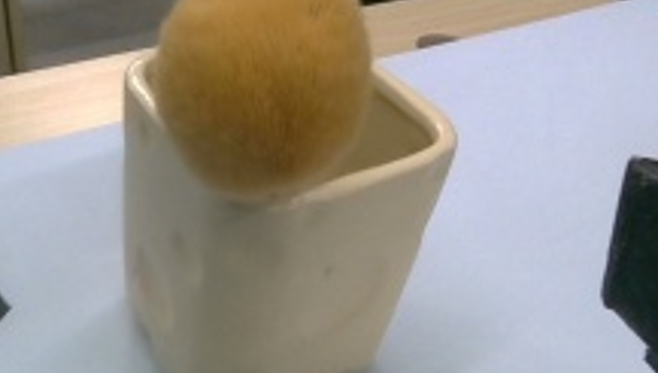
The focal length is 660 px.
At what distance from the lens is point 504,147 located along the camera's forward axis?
1.313 feet

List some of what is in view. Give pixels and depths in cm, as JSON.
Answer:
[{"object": "holder", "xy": [280, 247], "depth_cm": 16.8}]

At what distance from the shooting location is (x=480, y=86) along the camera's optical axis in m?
0.450

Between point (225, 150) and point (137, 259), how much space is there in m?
0.130

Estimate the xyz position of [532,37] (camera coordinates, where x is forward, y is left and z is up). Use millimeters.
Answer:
(522, -152, 114)

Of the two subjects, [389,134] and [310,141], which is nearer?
[310,141]

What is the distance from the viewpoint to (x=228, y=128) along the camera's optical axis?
0.105 meters

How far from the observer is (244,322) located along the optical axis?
186 millimetres

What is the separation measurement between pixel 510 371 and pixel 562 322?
4.1 cm

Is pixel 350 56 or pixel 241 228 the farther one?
pixel 241 228

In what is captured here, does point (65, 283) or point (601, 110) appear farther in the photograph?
point (601, 110)

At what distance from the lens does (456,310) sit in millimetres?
296

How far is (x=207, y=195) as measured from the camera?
0.531ft

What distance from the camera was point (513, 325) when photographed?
296mm

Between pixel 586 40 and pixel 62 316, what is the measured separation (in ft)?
1.464

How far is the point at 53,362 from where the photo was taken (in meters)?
0.234

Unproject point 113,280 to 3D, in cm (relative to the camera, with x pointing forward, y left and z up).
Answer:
(26.8, 9.0, -3.9)

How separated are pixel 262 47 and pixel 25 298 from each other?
197 mm
